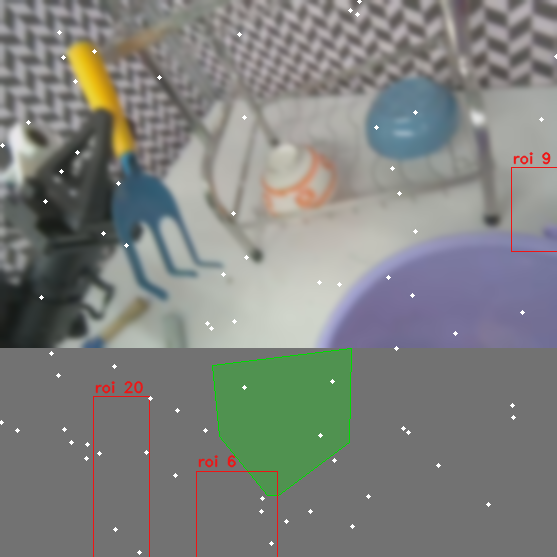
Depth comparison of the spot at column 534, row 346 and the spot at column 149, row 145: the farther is the spot at column 149, row 145.
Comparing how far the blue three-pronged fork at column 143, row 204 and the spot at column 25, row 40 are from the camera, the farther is the spot at column 25, row 40.
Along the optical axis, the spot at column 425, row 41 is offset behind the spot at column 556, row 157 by 103 millimetres.
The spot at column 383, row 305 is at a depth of 265 millimetres.
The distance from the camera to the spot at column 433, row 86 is 465 millimetres.
